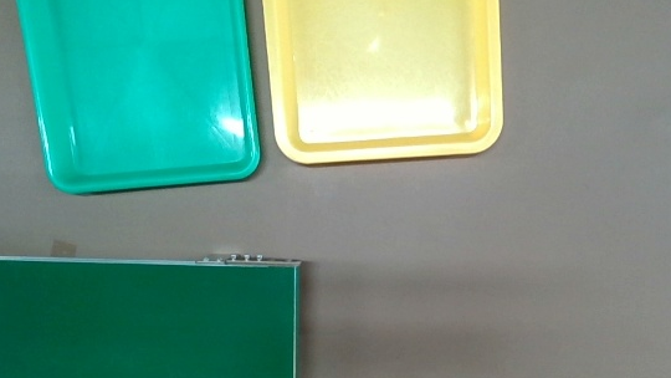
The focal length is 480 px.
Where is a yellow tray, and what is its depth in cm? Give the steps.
Pixel: (383, 37)
Edge pixels: (268, 56), (498, 48)
Size in pixels = √((498 − 268)² + (56 − 48)²) = 230 px
True size ≈ 26.3 cm
Distance = focal length × true size ÷ size in pixels = 480 × 26.3 ÷ 230 = 54.9 cm
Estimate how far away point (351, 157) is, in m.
0.562
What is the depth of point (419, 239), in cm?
59.8
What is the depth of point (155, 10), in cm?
56.1
